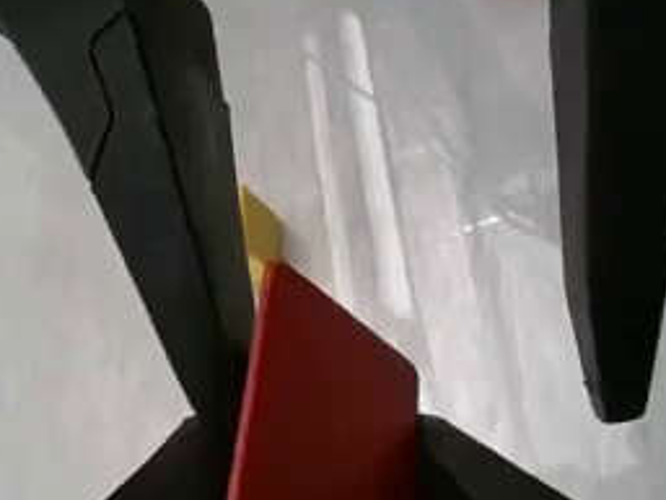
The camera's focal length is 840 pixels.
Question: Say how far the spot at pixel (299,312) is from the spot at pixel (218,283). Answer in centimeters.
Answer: Between the spot at pixel (299,312) and the spot at pixel (218,283), the distance is 1.3 centimeters.

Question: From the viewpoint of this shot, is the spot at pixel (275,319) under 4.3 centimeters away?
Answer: No.

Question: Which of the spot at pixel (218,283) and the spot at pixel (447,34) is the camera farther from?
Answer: Between the spot at pixel (218,283) and the spot at pixel (447,34), the more distant from the lens is the spot at pixel (447,34).

